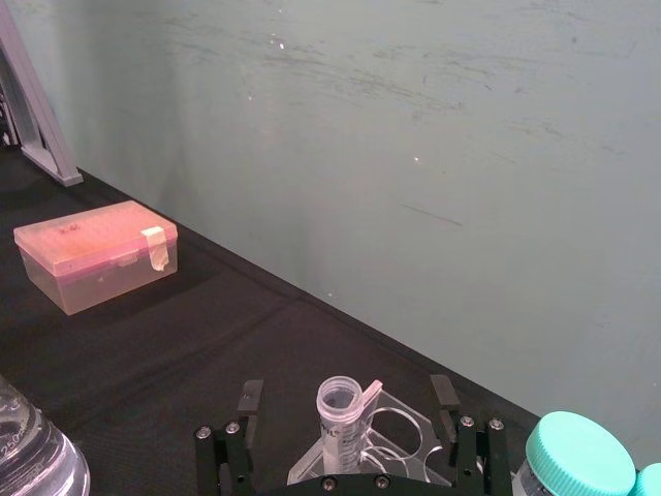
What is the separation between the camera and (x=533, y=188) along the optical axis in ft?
1.917

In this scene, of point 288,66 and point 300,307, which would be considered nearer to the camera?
point 300,307

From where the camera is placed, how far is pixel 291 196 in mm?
861

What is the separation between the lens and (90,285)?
355mm

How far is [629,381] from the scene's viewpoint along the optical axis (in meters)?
0.606

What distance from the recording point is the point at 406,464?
0.905 ft

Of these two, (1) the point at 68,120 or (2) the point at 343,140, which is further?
(1) the point at 68,120

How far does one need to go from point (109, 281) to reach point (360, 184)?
19.17 inches

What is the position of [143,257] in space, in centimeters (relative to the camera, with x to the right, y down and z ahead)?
(-17.7, 0.9, 38.5)

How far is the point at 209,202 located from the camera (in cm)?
103.6

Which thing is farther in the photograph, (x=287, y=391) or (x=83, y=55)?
(x=83, y=55)

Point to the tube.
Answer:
[343, 420]

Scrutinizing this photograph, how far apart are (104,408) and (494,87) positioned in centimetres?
59.0

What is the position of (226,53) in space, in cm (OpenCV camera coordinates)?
(-20.9, -39.9, 82.5)

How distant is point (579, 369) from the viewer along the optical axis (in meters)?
0.643

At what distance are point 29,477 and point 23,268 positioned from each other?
0.284 metres

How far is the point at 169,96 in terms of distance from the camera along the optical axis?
0.975 m

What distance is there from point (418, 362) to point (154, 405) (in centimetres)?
21.8
